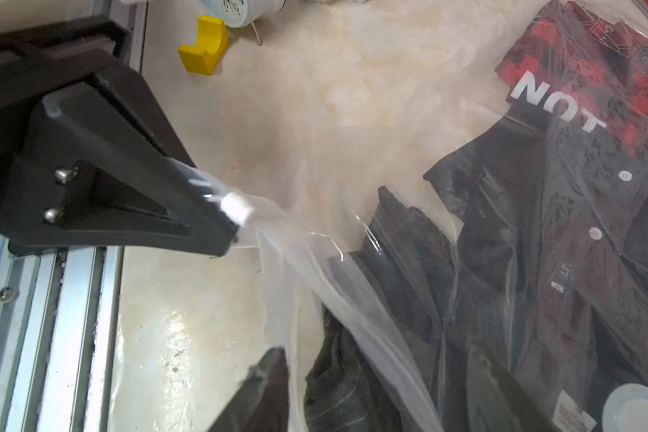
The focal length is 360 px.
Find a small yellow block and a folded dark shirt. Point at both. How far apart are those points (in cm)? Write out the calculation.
Small yellow block: pixel (202, 45), depth ≈ 42.4 cm
Folded dark shirt: pixel (579, 271), depth ≈ 30.6 cm
Offset across the image ≈ 43.7 cm
Depth offset = 42.4 - 30.6 = 11.8 cm
Straight-line distance = sqrt(offset across the image^2 + depth offset^2) = sqrt(43.7^2 + 11.8^2) = 45.3 cm
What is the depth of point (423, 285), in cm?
30.9
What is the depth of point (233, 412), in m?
0.074
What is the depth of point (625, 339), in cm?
28.5
